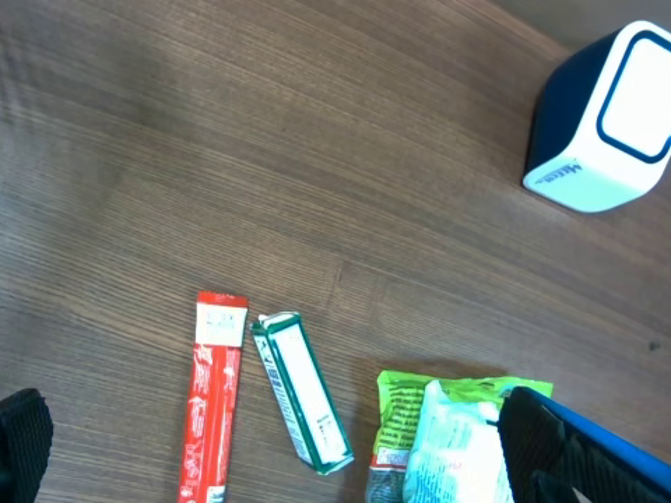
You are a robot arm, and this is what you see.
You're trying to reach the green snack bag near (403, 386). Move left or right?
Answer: Hmm, right.
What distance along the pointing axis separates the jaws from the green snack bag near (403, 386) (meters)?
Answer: Estimated 0.166 m.
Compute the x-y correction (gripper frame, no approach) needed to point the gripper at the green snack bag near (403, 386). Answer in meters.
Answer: You'd move 0.085 m to the right and 0.144 m down.
